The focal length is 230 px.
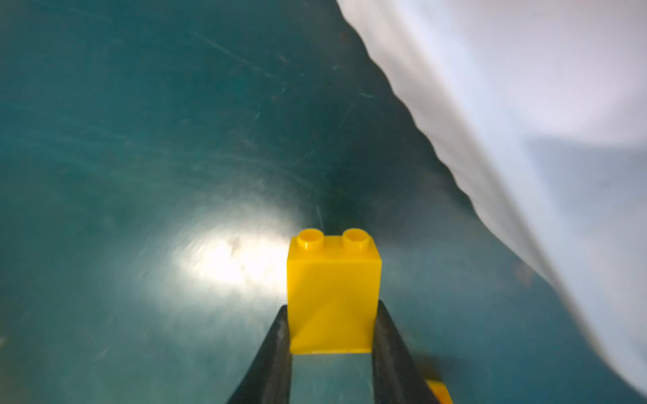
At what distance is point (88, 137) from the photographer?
0.325 ft

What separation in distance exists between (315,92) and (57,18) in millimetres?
103

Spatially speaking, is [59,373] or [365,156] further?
[59,373]

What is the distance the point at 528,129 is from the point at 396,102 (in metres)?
0.05

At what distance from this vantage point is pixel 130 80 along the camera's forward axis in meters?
0.09

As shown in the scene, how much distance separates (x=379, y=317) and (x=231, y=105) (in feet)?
0.32

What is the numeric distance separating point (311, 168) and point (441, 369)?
0.462ft

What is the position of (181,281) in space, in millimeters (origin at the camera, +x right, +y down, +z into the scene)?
(-75, 47, 119)

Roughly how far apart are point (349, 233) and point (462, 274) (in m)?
0.08

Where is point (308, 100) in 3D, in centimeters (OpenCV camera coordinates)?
(-0.7, -3.5, 9.6)

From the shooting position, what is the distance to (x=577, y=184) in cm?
10.0

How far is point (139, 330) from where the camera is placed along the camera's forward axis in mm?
127

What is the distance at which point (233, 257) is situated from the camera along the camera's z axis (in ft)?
0.38

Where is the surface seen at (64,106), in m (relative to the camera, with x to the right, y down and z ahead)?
(-0.110, -0.032, 0.096)

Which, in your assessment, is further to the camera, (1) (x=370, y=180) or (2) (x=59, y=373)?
(2) (x=59, y=373)

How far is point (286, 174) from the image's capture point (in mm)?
105

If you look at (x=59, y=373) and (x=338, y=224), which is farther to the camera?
(x=59, y=373)

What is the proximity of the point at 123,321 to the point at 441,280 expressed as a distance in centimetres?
17.5

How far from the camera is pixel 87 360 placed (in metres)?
0.13

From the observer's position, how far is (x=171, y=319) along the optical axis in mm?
125

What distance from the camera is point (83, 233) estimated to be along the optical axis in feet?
0.36
